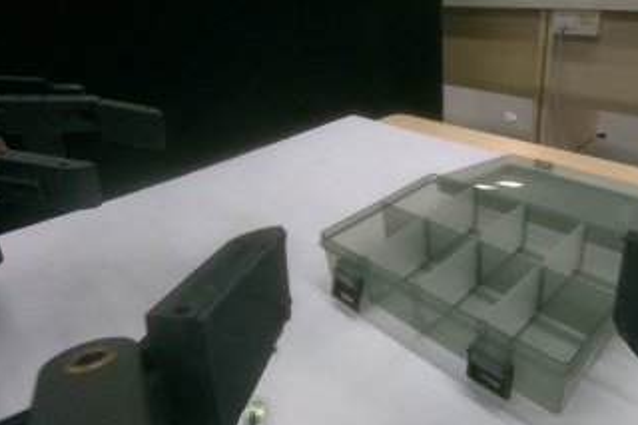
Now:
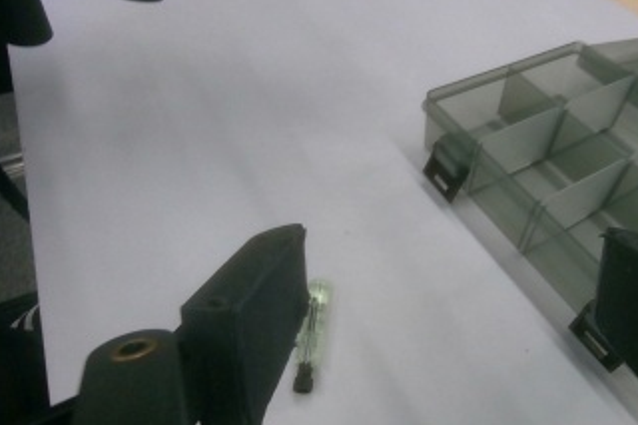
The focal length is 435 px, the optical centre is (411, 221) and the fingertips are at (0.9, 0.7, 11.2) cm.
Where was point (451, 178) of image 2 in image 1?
[353, 291]
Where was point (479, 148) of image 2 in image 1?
[365, 261]
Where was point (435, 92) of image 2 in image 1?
[327, 232]
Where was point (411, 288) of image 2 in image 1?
[336, 384]
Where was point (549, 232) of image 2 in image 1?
[438, 310]
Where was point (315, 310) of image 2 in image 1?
[254, 422]
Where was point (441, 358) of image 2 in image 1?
out of view
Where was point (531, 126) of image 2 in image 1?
[404, 237]
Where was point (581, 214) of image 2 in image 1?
[463, 291]
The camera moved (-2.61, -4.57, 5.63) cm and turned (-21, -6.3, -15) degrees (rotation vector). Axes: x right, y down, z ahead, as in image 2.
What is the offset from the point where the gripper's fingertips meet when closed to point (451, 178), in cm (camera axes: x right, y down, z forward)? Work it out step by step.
Match in image 1: (353, 291)
Lens distortion: small
With the camera's turn undone = (353, 291) rotated by (21, 6.3, 15) degrees = (406, 120)
Disparity in y = 120 - 178 = -58 px
Pixels from centre = 120 - 221 = -101 px
Depth = (focal length · move down - pixels from centre · move ahead) / disparity = (435 · (-4.57) - (-101) · 5.63) / (-58) = (-1987.95 - (-568.63)) / (-58) = -1419.32 / (-58) = 24.5 cm
Right of the camera = (x - centre x) · depth / focal length = (451 - 411) · 24.5 / 435 = 2.3 cm
Down from the camera = (y - centre y) · depth / focal length = (178 - 221) · 24.5 / 435 = -2.4 cm
Offset = (right, down, depth) - fingertips = (2.3, -2.4, 24.5) - (0.9, 0.7, 11.2) = (1.4, -3.1, 13.3) cm
Would the fingertips close on that exact spot? no
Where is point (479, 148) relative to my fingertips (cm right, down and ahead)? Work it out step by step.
Match in image 1: (365, 261)
Lens distortion: small
With the camera's turn undone = (365, 261) rotated by (21, 6.3, 15) degrees = (425, 93)
Disparity in y = 93 - 148 = -55 px
Pixels from centre = 93 - 221 = -128 px
Depth = (focal length · move down - pixels from centre · move ahead) / disparity = (435 · (-4.57) - (-128) · 5.63) / (-55) = (-1987.95 - (-720.64)) / (-55) = -1267.31 / (-55) = 23.0 cm
Right of the camera = (x - centre x) · depth / focal length = (479 - 411) · 23.0 / 435 = 3.6 cm
Down from the camera = (y - centre y) · depth / focal length = (148 - 221) · 23.0 / 435 = -3.9 cm
Offset = (right, down, depth) - fingertips = (3.6, -3.9, 23.0) - (0.9, 0.7, 11.2) = (2.7, -4.6, 11.8) cm
Would the fingertips close on that exact spot? no
